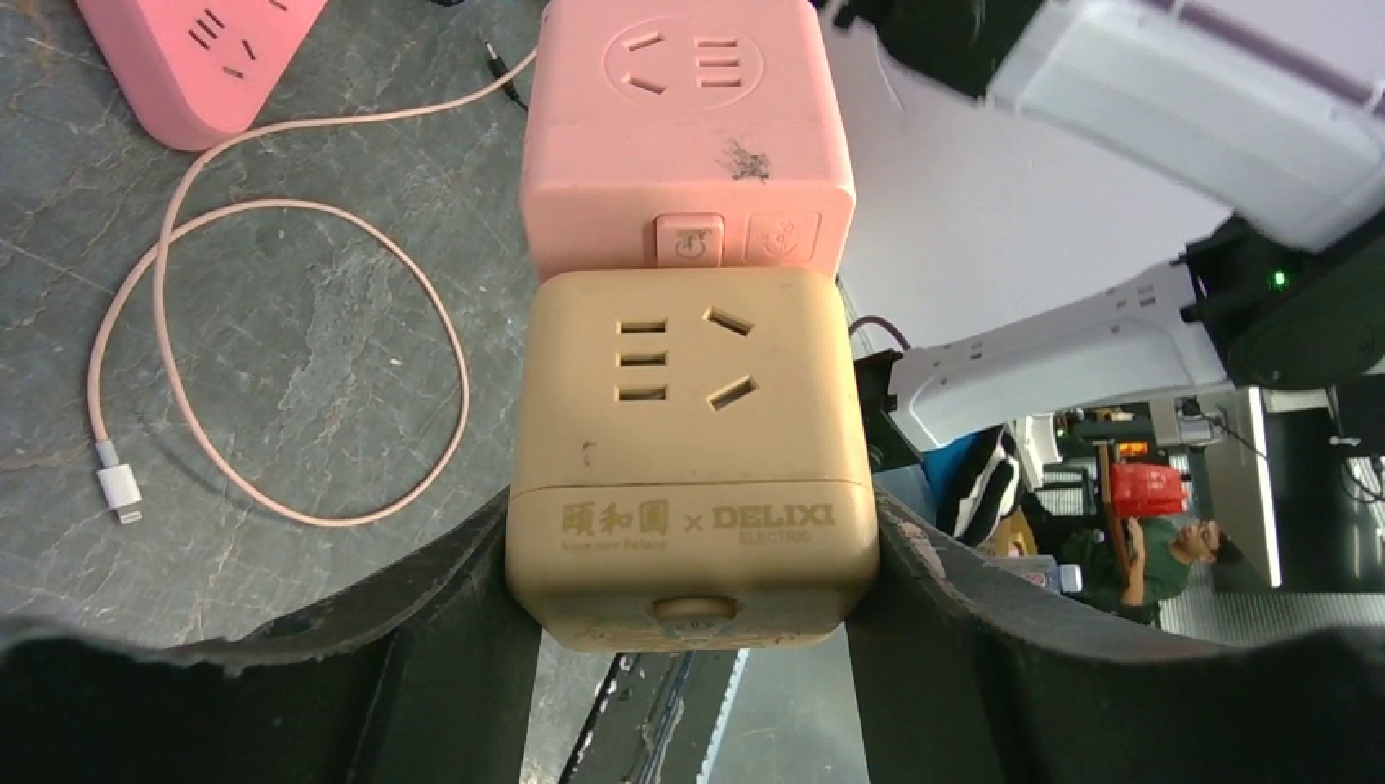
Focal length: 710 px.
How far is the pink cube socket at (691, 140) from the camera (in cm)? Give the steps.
True size ≈ 5.7 cm
Edges: (525, 140), (845, 140)
Apparent size = 845 - 525 = 320 px
Depth = focal length * true size / apparent size = 710 * 5.7 / 320 = 12.6 cm
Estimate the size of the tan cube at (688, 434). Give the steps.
True size ≈ 6.5 cm
Edges: (683, 270), (695, 647)
Apparent size = sqrt((695 - 683)^2 + (647 - 270)^2) = 377 px
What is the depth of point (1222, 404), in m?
0.943
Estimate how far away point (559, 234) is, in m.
0.124
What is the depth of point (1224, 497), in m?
1.031
